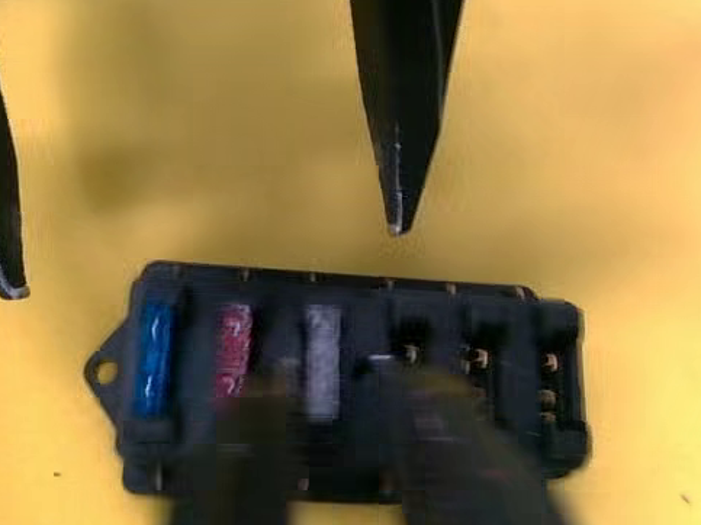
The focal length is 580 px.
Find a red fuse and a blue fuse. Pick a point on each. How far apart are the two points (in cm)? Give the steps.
Red fuse: at (235, 324), depth ~ 11.5 cm
Blue fuse: at (158, 316), depth ~ 11.4 cm
Difference across the image ~ 1.5 cm
Depth difference = 11.5 - 11.4 = 0.1 cm
Total distance = sqrt(difference across the image**2 + depth difference**2) = sqrt(1.5**2 + 0.1**2) = 1.5 cm
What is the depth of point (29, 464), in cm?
12.6
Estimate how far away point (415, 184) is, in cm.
10.2
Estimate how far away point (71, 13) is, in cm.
14.7
